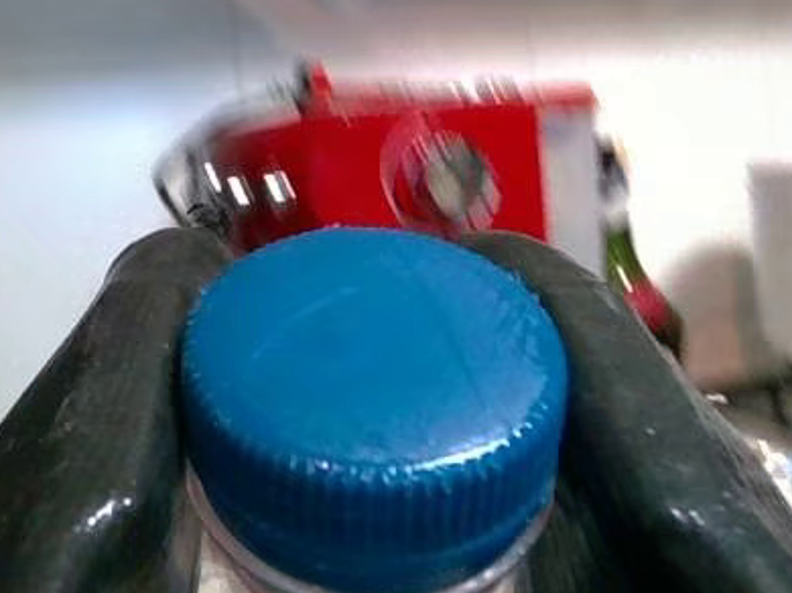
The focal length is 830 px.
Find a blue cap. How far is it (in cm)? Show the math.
Position in the image: (376, 376)
Edges: (185, 414), (563, 414)
Apparent span = 563 - 185 = 378 px
True span ≈ 2.9 cm
Distance = focal length * true span / apparent span = 830 * 2.9 / 378 = 6.4 cm
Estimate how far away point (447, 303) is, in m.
0.071
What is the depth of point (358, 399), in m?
0.062
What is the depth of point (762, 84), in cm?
84.6
